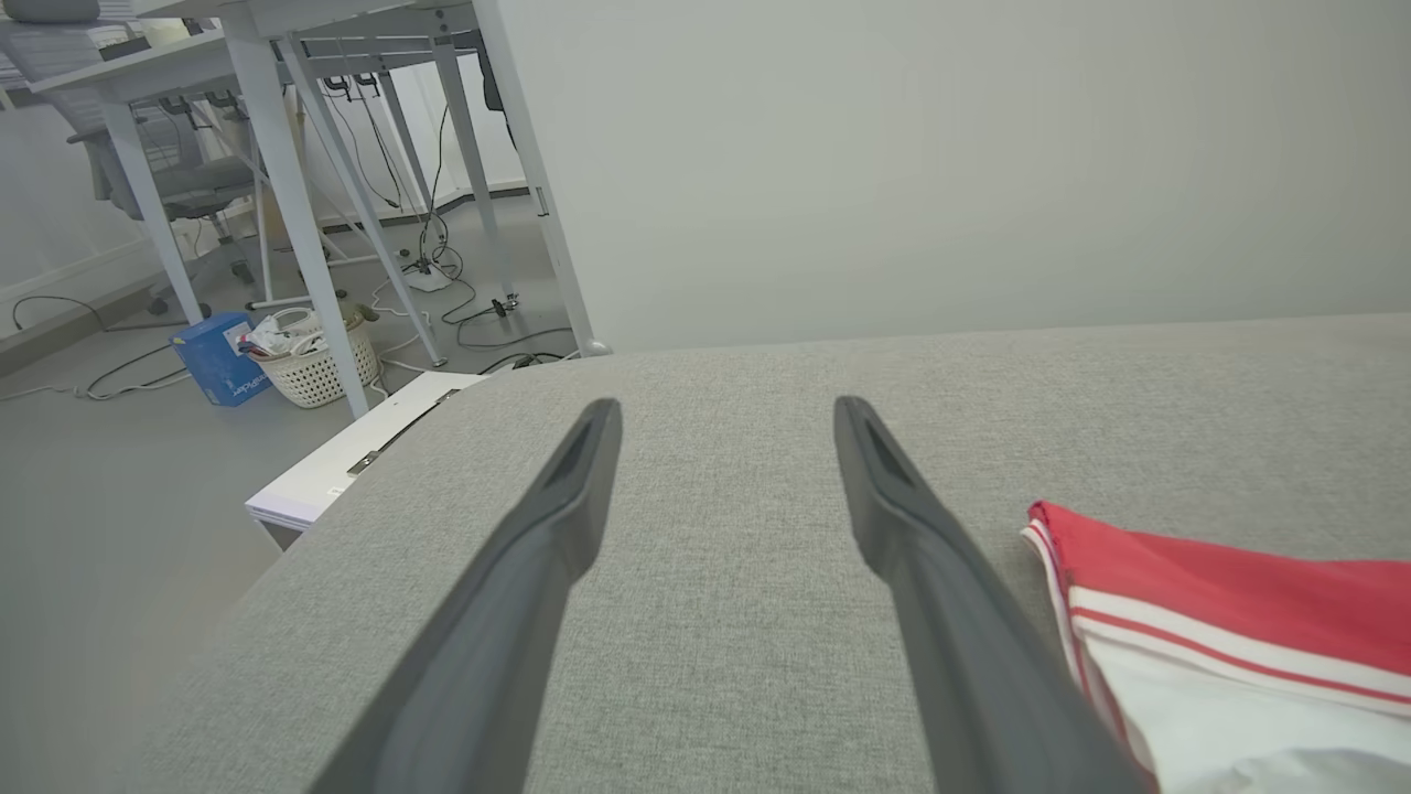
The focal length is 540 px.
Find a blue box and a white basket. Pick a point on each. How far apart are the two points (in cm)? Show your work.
Blue box: at (227, 376), depth ≈ 142.4 cm
White basket: at (301, 373), depth ≈ 128.1 cm
Gap across the image ≈ 32.4 cm
Depth gap = 142.4 - 128.1 = 14.3 cm
Total distance = √(gap across the image² + depth gap²) = √(32.4² + 14.3²) = 35.4 cm
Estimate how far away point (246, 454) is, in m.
1.245
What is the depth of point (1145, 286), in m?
0.562
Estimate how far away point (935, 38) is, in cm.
48.6
